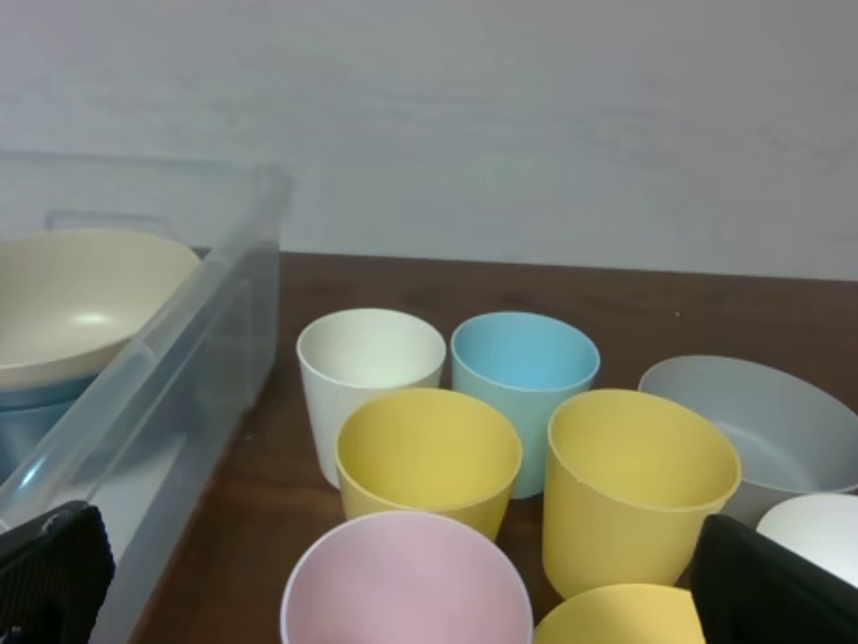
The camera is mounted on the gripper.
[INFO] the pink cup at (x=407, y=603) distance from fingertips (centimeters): 15
